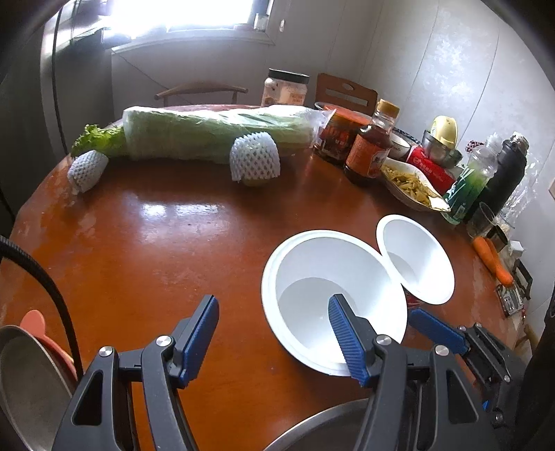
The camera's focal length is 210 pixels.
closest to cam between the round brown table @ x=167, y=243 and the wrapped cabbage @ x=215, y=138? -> Should be the round brown table.
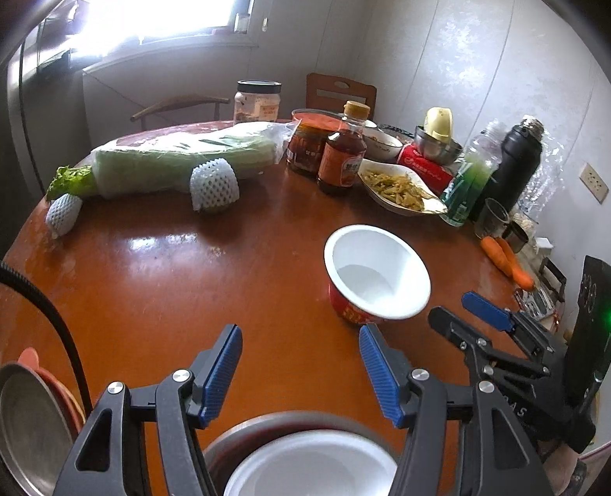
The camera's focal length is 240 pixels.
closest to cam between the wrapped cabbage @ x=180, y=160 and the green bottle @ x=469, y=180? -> Should be the wrapped cabbage.
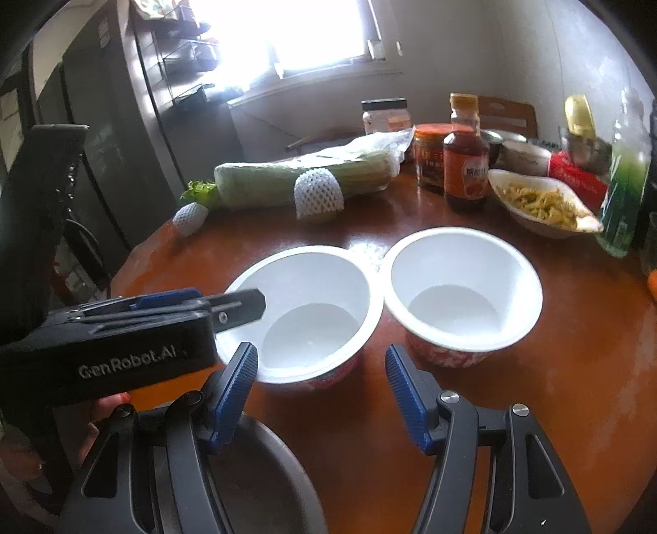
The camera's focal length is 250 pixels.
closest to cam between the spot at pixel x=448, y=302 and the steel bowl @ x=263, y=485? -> Should be the steel bowl @ x=263, y=485.
